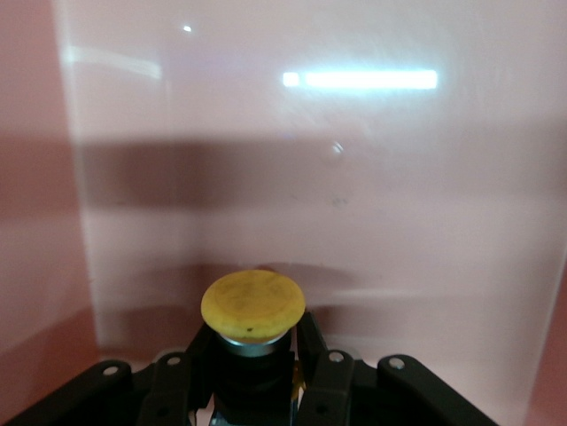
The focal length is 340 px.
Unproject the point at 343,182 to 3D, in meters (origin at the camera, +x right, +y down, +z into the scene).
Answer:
(0.025, -0.014, 0.147)

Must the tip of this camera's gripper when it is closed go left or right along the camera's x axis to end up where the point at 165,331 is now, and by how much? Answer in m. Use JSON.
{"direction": "left", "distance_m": 0.048}

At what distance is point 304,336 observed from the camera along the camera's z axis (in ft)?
0.46

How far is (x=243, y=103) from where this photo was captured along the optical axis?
0.14 m

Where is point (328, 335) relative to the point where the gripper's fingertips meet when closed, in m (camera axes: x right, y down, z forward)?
(0.032, -0.001, 0.002)

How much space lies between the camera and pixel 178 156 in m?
0.15

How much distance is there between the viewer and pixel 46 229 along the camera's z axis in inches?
5.24

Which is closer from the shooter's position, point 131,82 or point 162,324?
point 131,82

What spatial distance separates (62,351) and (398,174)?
0.16 m

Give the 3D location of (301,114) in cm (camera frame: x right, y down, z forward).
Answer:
(0.7, -4.1, 14.1)

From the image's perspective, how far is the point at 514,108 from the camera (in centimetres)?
13.9

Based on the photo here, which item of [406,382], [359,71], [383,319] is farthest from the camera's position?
[383,319]

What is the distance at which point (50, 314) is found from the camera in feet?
0.45

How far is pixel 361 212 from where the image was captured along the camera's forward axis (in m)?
0.15

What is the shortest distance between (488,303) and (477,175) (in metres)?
0.06

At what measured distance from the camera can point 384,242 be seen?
0.15 meters

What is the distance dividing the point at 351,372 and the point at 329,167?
8.0 cm

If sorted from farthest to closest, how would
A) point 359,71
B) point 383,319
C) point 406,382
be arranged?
point 383,319 > point 359,71 > point 406,382

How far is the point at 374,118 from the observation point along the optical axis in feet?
0.46

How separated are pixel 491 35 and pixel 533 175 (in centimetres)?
6.0

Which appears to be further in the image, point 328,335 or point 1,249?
point 328,335

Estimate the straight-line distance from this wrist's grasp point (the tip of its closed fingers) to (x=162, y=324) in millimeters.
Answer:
49

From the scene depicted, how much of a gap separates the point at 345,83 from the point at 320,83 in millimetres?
10

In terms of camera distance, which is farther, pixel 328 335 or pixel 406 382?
pixel 328 335

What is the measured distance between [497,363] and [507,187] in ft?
0.29

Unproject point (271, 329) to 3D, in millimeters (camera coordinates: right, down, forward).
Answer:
(-5, 41, 121)
